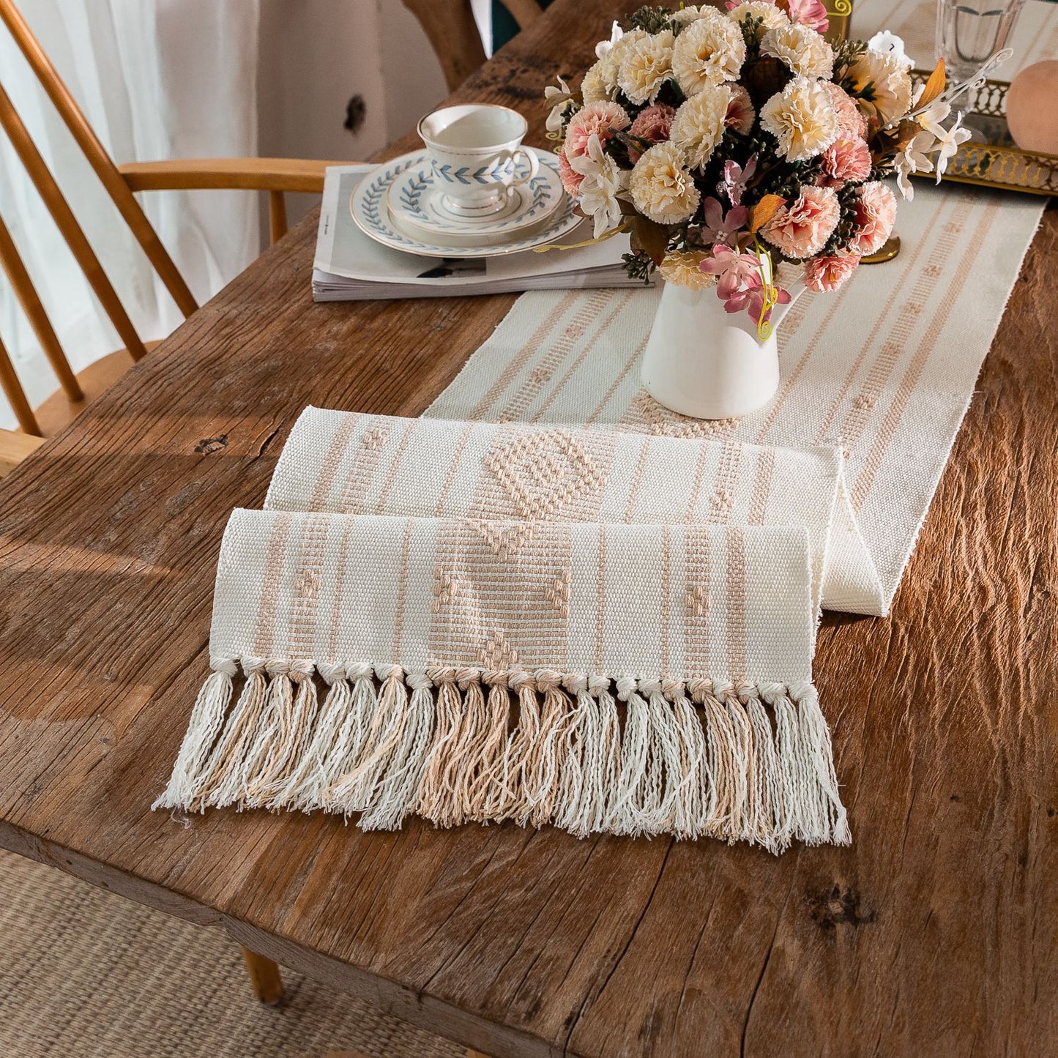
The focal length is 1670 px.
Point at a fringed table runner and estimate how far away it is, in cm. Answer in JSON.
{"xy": [596, 570], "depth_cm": 96.1}
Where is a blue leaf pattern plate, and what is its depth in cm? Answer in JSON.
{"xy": [442, 235], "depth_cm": 125.5}
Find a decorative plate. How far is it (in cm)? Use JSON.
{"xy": [438, 245], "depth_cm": 126.4}
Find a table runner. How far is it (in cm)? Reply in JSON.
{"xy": [531, 643], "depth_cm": 95.5}
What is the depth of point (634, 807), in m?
0.903
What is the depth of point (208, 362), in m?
1.193
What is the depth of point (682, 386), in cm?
111.2
